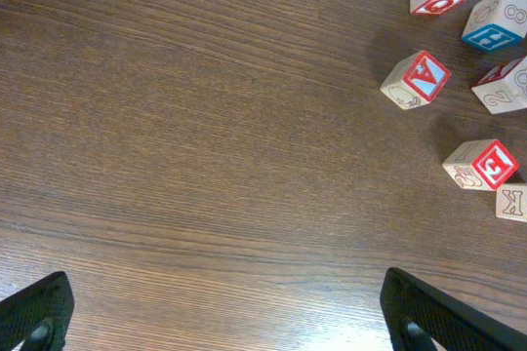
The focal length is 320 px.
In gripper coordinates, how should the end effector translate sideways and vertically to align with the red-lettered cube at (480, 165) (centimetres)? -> 19.6 cm right, then 2.8 cm down
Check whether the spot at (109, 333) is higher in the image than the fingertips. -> no
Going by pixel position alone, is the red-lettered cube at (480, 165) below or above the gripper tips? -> above
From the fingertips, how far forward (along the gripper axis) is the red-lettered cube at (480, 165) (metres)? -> 0.153 m
